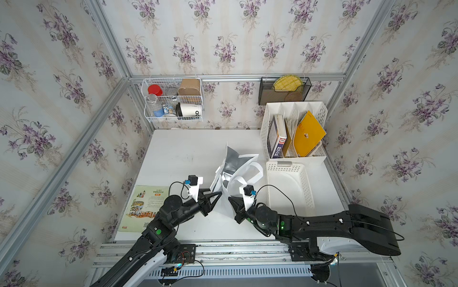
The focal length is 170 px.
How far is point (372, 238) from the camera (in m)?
0.42
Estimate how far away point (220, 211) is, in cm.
84.2
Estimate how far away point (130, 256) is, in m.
0.50
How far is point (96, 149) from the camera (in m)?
0.76
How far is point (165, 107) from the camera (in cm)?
94.5
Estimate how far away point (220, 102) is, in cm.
112.1
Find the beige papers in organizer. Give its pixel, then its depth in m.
(291, 124), 0.930 m
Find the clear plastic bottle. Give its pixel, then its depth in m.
(154, 107), 0.928 m
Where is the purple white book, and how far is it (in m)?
(276, 141), 0.890 m
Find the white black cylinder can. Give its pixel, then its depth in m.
(187, 109), 0.951 m
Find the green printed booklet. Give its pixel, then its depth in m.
(145, 201), 0.896 m
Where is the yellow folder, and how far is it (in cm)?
(309, 133), 98.8 cm
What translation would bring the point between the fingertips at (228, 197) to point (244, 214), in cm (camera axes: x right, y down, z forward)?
5.8, 4.0, -7.7
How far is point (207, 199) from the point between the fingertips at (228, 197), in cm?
13.2
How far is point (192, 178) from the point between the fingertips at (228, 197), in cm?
19.7
